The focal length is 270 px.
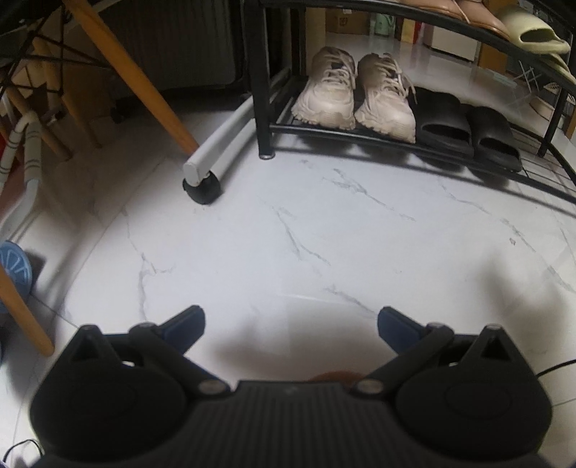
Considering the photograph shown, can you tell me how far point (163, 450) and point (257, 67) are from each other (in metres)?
0.38

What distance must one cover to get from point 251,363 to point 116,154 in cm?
51.5

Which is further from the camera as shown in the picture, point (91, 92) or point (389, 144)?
point (91, 92)

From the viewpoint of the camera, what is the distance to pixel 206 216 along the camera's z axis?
33.0 centimetres

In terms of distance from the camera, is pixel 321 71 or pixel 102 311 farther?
pixel 321 71

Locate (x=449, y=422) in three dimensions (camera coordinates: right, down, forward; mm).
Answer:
(35, 38, 40)

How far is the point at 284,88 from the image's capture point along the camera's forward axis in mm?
474

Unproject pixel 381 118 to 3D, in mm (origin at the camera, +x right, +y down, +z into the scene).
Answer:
(129, -177, 329)

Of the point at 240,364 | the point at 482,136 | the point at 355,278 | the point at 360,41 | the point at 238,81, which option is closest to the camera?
the point at 240,364

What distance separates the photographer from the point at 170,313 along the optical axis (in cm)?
24.6

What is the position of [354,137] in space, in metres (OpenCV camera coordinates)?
(0.093, -0.154, 0.355)

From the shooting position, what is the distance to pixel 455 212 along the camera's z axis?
0.33m

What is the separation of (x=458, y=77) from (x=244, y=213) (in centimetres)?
141.9

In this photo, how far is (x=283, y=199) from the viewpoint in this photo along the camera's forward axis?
0.34m

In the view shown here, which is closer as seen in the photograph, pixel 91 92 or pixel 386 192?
pixel 386 192

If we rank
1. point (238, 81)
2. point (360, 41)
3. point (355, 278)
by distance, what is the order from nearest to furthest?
point (355, 278), point (238, 81), point (360, 41)

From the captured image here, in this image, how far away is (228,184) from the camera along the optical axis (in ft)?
1.21

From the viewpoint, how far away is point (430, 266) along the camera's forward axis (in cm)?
27.4

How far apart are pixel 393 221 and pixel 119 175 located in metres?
0.46

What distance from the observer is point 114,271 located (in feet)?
0.91

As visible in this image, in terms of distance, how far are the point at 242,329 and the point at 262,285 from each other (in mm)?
51

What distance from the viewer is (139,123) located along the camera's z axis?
55.5 cm

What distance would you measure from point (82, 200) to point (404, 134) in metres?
0.55
